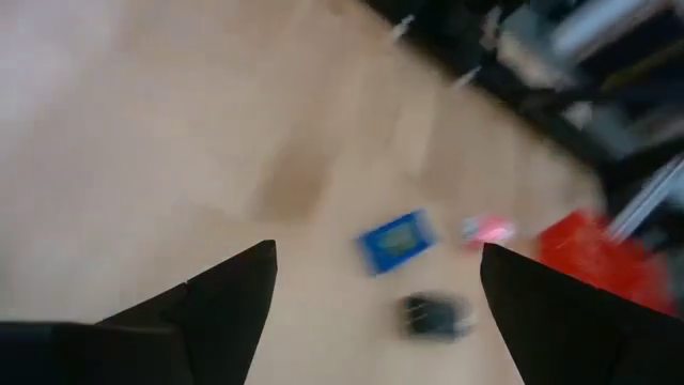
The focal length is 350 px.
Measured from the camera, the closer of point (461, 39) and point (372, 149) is point (372, 149).
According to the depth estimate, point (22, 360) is 3.6cm from the camera.
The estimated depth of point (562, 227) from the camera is 38.7cm.
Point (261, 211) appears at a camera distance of 25.6cm.
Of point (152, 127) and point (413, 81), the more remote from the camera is point (413, 81).
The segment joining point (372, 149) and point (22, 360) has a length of 31.2cm.
